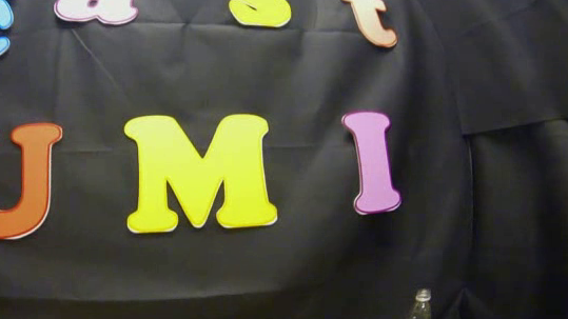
**Estimate the real-world distance between point column 16, row 250 and point column 120, row 172. Use a full sentence.**
A straight line from point column 16, row 250 to point column 120, row 172 would be 13.1 inches long.

**How far away does point column 120, row 172 sit from the point where this was shot? Use a full sentence.**
The camera depth at point column 120, row 172 is 28.1 inches.

**Please compare point column 314, row 78 and point column 301, row 307 and say which is nearer to the camera. Use a full sentence.**
In the comparison between point column 314, row 78 and point column 301, row 307, the closer to the camera is point column 301, row 307.

**Report the depth value at point column 312, row 207. Use a full sentence.**
Point column 312, row 207 lies at roughly 34.2 inches from the camera.

**point column 403, row 172 or point column 16, row 250 nearer to camera
Use a full sentence.**
In the comparison between point column 403, row 172 and point column 16, row 250, the closer to the camera is point column 16, row 250.

**Give me the depth of point column 1, row 242. Use a full sentence.**
The camera depth at point column 1, row 242 is 21.2 inches.

**Report the point-to-point distance between point column 312, row 207 and point column 301, row 307. Reply in plain English.**
Straight-line distance, point column 312, row 207 to point column 301, row 307: 11.8 inches.

